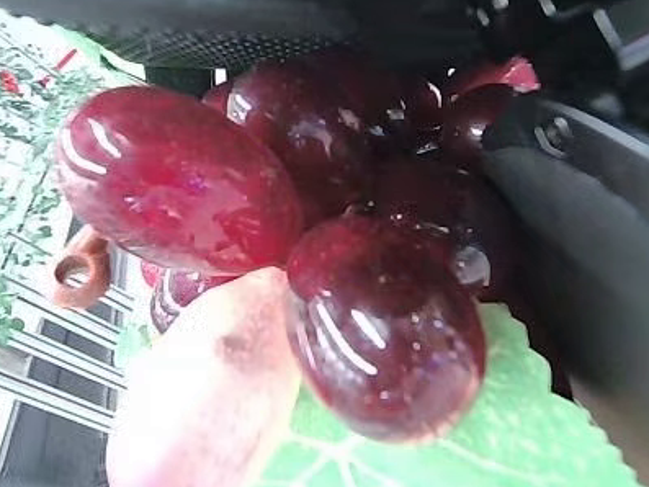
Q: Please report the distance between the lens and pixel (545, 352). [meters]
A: 0.085 meters
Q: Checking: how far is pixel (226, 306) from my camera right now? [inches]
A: 2.8 inches
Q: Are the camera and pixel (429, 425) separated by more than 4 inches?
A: No
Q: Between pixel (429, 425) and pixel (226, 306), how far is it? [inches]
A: 1.3 inches
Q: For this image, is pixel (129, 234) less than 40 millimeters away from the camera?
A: No
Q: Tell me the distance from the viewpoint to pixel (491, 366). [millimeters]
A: 82 millimeters
